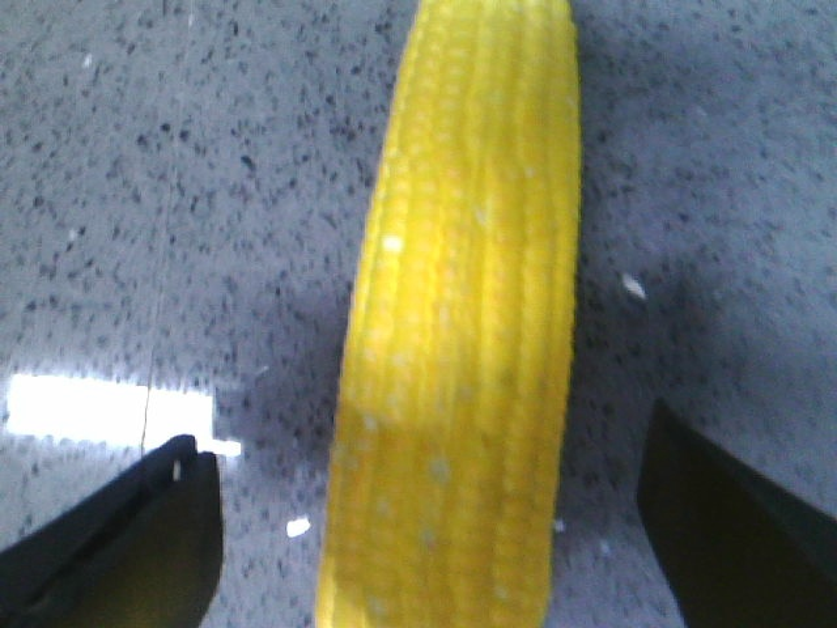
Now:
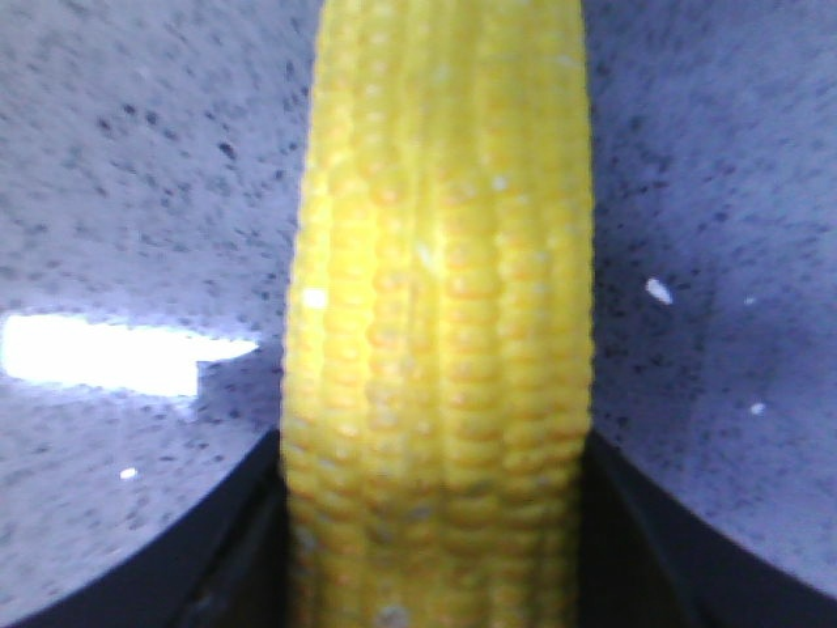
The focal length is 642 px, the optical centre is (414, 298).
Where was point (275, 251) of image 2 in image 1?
[287, 251]
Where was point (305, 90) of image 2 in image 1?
[316, 111]
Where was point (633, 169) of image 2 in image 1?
[603, 176]
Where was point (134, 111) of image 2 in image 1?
[168, 129]
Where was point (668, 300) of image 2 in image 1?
[642, 293]
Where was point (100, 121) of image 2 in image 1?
[139, 137]
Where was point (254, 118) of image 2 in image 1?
[272, 135]
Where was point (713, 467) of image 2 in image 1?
hidden
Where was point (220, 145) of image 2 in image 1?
[242, 158]
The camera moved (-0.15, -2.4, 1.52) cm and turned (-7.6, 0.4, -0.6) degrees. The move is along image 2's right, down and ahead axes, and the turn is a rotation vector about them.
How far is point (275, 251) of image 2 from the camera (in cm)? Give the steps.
In image 1: (287, 251)
Lens distortion: small
Corrected for the turn = (287, 251) rotated by (7.6, -0.4, 0.6) degrees = (281, 163)
Disparity in y = 163 - 251 = -88 px
Pixels from centre = 163 - 298 = -135 px
Depth = (focal length * move down - pixels from centre * move ahead) / disparity = (642 * (-2.4) - (-135) * 1.52) / (-88) = (-1540.8 - (-205.2)) / (-88) = -1335.6 / (-88) = 15.2 cm
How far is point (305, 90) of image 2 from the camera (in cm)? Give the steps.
In image 1: (316, 111)
Lens distortion: small
Corrected for the turn = (316, 111) rotated by (7.6, -0.4, 0.6) degrees = (309, 13)
Disparity in y = 13 - 90 = -77 px
Pixels from centre = 13 - 298 = -285 px
Depth = (focal length * move down - pixels from centre * move ahead) / disparity = (642 * (-2.4) - (-285) * 1.52) / (-77) = (-1540.8 - (-433.2)) / (-77) = -1107.6 / (-77) = 14.4 cm
